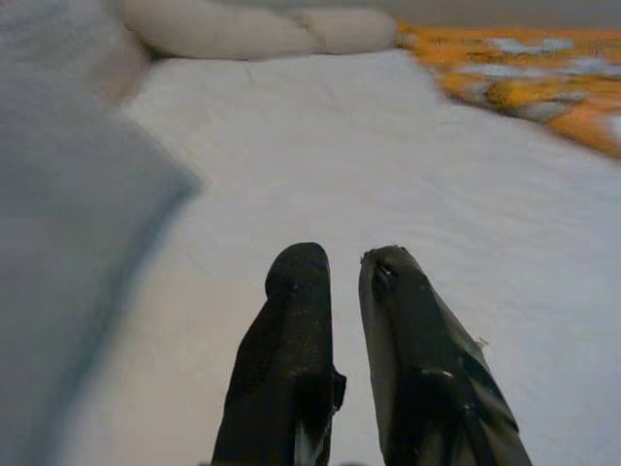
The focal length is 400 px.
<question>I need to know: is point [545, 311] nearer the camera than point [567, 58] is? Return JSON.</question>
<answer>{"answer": true}</answer>
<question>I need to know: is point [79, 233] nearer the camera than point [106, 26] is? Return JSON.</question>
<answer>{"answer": true}</answer>
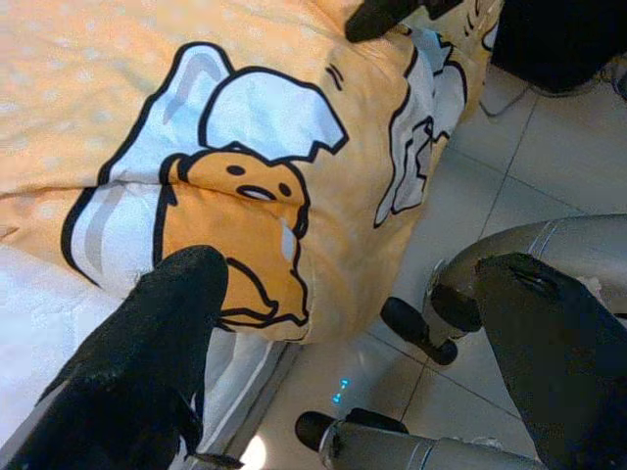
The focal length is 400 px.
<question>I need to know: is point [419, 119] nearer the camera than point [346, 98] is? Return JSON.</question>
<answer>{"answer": false}</answer>
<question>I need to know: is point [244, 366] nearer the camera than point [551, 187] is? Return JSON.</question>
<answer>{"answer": true}</answer>
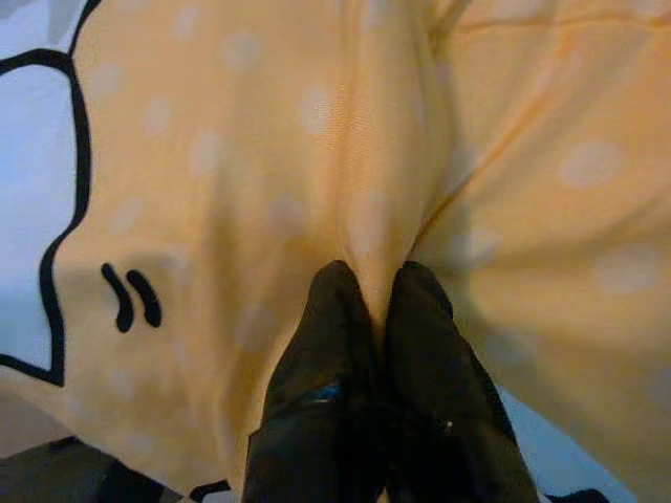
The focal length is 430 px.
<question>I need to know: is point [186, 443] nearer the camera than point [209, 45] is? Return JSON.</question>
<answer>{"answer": false}</answer>
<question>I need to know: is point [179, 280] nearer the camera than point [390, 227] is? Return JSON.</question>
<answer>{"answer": false}</answer>
